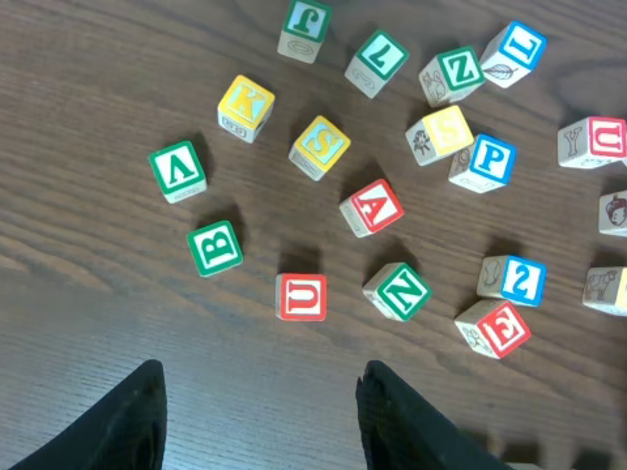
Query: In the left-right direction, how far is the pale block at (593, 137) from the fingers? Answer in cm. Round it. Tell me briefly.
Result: 25 centimetres right, more or less.
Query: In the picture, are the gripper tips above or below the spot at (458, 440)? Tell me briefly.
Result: In the picture, the gripper tips are above the spot at (458, 440).
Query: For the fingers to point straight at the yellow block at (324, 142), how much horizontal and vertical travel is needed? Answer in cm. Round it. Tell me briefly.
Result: 5 centimetres right and 0 centimetres up.
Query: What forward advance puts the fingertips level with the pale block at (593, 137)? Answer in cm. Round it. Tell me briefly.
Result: Around 24 centimetres to go.
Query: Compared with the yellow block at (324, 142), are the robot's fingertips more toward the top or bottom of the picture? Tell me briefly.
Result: The robot's fingertips are closer to the bottom edge than the yellow block at (324, 142).
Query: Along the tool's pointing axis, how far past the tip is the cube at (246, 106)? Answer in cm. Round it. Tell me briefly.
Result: 23 centimetres.
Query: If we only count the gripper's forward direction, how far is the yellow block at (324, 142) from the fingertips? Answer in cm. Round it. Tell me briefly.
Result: 22 centimetres ahead.
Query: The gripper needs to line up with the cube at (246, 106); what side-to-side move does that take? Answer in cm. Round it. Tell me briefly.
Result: Just about 1 centimetre left.
